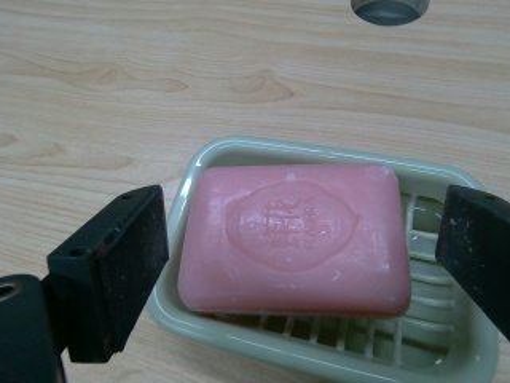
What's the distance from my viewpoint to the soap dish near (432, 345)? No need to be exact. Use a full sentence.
Measured from the camera, the soap dish near (432, 345) is 0.12m away.
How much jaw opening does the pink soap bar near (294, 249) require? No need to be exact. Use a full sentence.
From the image, the width of the pink soap bar near (294, 249) is estimated at 0.05m.
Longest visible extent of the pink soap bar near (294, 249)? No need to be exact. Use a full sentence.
Measured end to end, the pink soap bar near (294, 249) is approximately 0.07m.
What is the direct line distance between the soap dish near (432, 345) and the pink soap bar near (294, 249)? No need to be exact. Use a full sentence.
Between the soap dish near (432, 345) and the pink soap bar near (294, 249), the distance is 0.06m.
